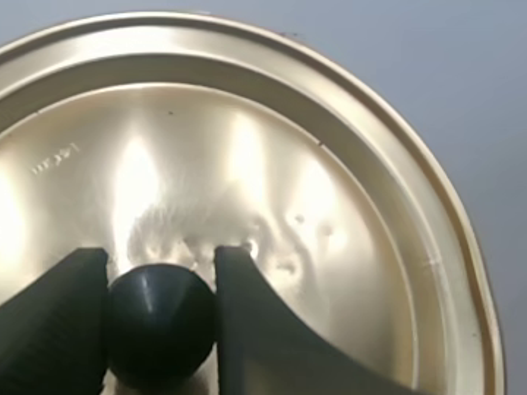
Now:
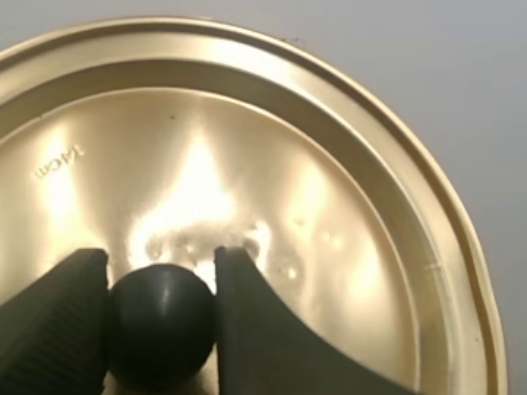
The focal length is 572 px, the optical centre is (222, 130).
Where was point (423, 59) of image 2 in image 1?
out of view
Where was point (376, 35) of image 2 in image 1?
out of view
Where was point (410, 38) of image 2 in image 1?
out of view
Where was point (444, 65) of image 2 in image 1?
out of view
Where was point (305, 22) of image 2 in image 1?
out of view
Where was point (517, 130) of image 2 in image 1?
out of view
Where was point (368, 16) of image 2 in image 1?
out of view
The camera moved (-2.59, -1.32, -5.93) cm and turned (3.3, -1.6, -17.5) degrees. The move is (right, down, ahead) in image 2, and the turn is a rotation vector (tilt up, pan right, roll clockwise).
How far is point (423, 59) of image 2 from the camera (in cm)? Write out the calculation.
In image 1: out of view, so can't triangulate
Depth by eye ~ 35.5 cm
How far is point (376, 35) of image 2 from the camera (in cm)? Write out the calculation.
In image 1: out of view, so can't triangulate
Depth by eye ~ 35.1 cm
